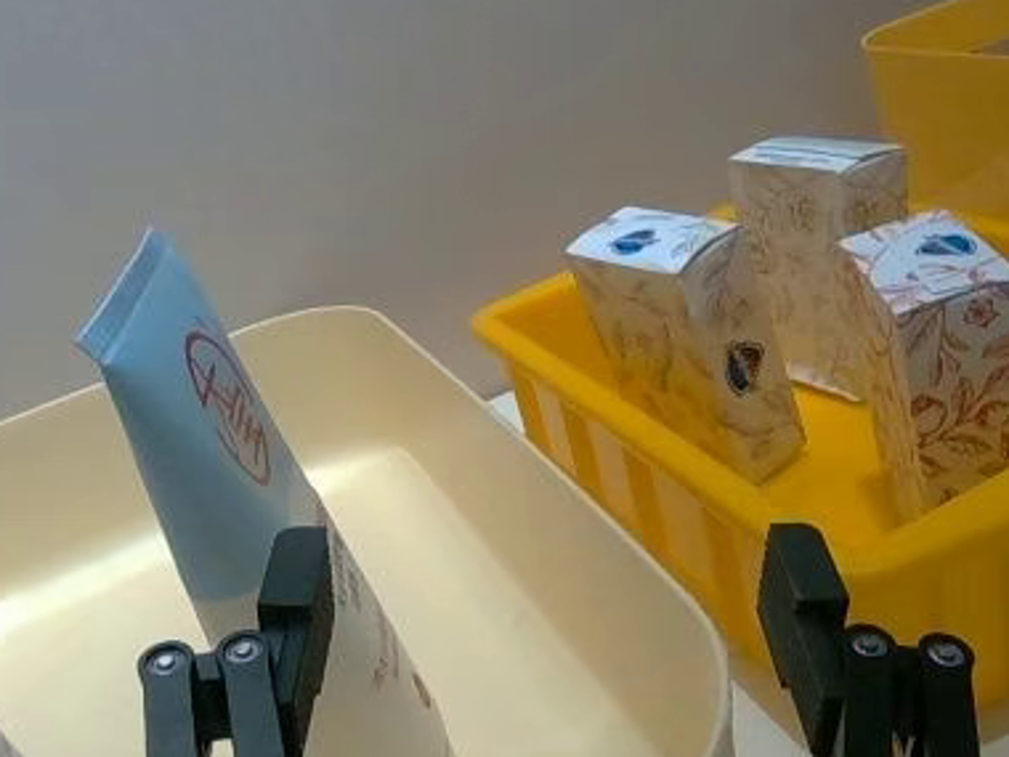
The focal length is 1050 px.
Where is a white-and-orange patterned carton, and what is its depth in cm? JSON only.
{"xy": [665, 280], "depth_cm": 34.9}
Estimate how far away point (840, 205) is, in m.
0.392
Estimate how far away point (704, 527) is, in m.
0.309
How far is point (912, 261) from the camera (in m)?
0.298
